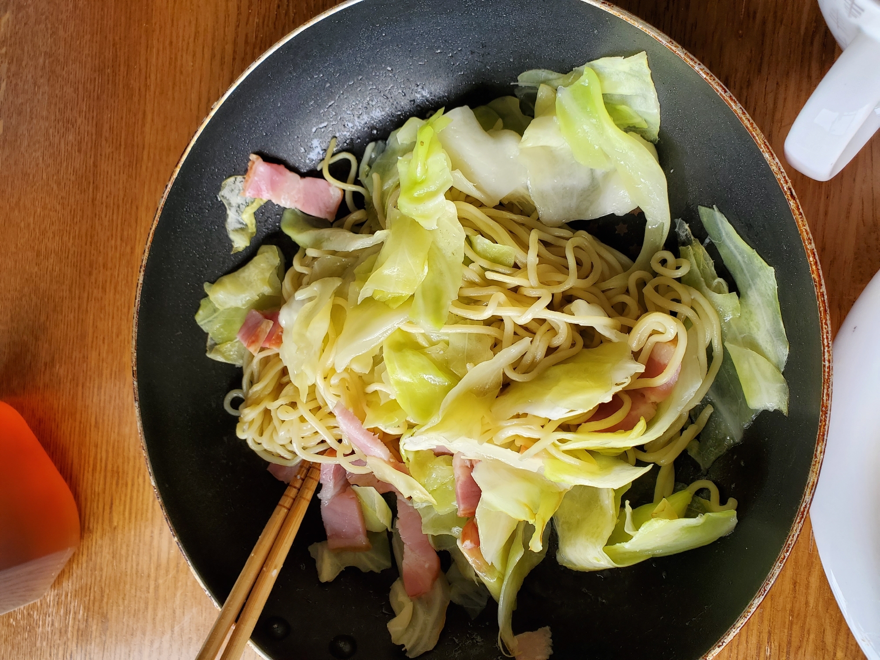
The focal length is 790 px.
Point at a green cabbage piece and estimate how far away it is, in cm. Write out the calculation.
Position in the image: (739, 337)
Edge pixels: (714, 208), (741, 441)
Apparent span = √((741 − 714)² + (441 − 208)²) = 235 px
Physical span ≈ 8.3 cm
Distance = focal length × physical span / apparent span = 790 × 8.3 / 235 = 27.9 cm
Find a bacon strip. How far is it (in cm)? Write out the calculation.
Position in the image: (415, 551)
Edge pixels: (405, 497), (424, 594)
Apparent span = √((424 − 405)² + (594 − 497)²) = 99 px
Physical span ≈ 4.0 cm
Distance = focal length × physical span / apparent span = 790 × 4.0 / 99 = 31.9 cm
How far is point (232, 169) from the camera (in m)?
0.31
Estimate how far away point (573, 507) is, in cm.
29.8
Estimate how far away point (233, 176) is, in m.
0.31
